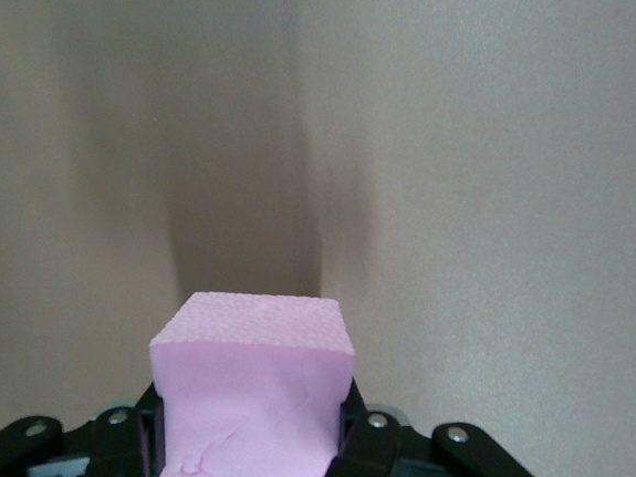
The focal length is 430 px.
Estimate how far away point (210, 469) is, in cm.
12.4
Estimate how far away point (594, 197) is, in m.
0.178
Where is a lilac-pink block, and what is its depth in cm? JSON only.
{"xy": [253, 369], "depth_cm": 12.2}
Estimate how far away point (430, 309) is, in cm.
19.7
